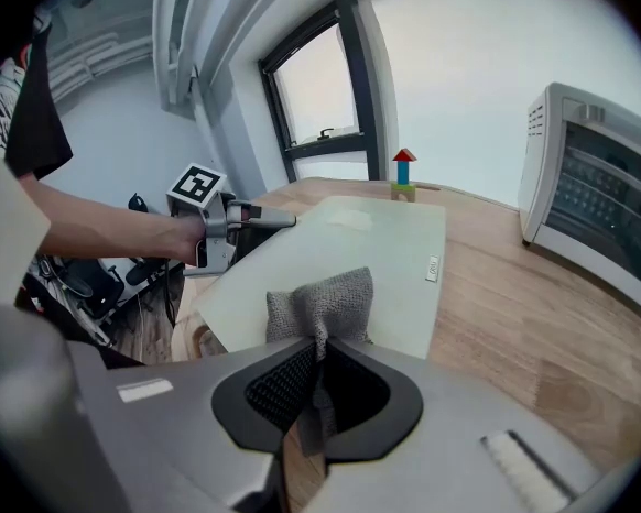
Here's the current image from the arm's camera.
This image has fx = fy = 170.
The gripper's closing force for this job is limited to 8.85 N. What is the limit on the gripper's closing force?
8.85 N
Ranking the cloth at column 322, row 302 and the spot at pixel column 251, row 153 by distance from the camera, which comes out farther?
That would be the spot at pixel column 251, row 153.
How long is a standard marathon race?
About 42.2 kilometres
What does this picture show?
A gripper holds a grey cloth over a pale board on a table, with another gripper held by a person at the left and toy blocks and an oven-like appliance further back.
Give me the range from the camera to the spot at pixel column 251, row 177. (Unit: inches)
It's roughly 57.8 in from the lens.
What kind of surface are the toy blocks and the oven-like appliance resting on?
A light wooden tabletop
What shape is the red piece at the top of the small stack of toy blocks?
Triangle
